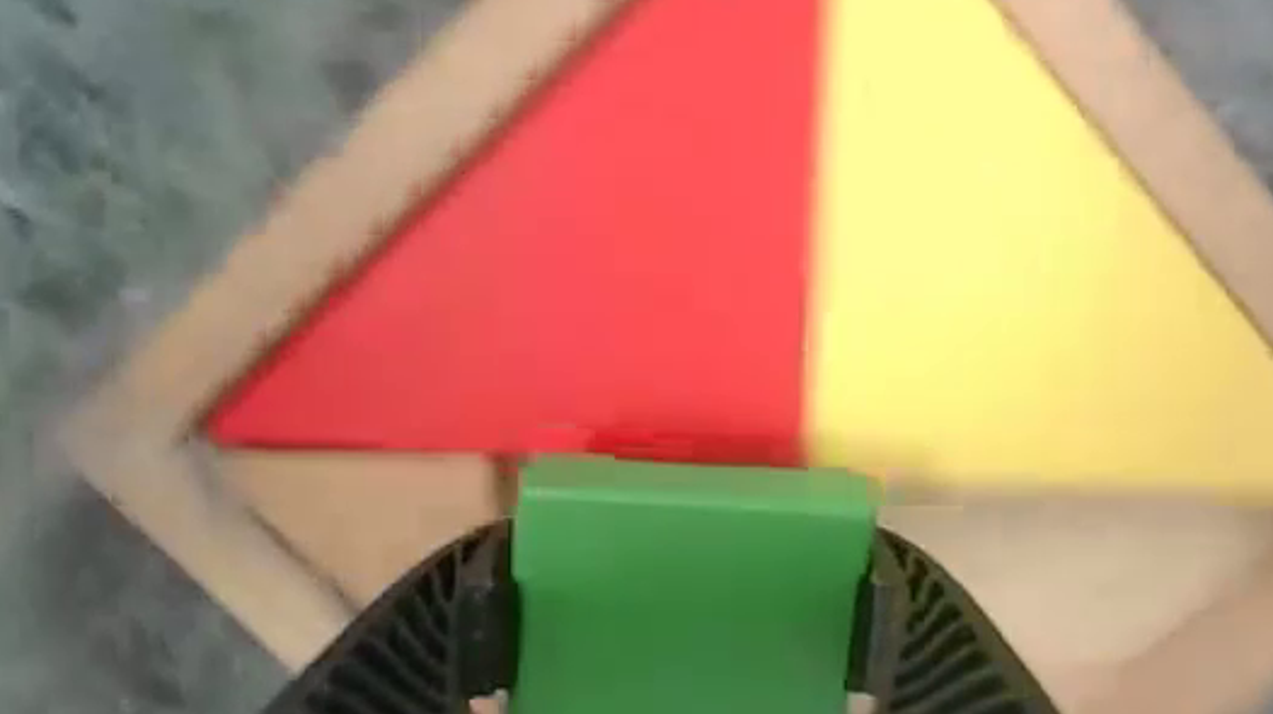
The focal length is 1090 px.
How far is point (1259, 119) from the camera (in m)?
0.13
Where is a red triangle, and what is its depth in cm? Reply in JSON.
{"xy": [598, 272], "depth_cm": 12.5}
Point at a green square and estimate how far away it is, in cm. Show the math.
Position in the image: (681, 635)
Edges: (517, 622), (851, 637)
Size in the image = sqrt((851 - 517)^2 + (637 - 622)^2) = 334 px
Physical size ≈ 3.4 cm
Distance = focal length * physical size / size in the image = 1090 * 3.4 / 334 = 11.1 cm
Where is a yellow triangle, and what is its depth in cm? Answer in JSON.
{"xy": [1007, 272], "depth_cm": 12.7}
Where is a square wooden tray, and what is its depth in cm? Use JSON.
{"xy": [405, 127], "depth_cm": 12.3}
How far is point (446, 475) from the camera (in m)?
0.13
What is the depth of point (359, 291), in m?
0.12
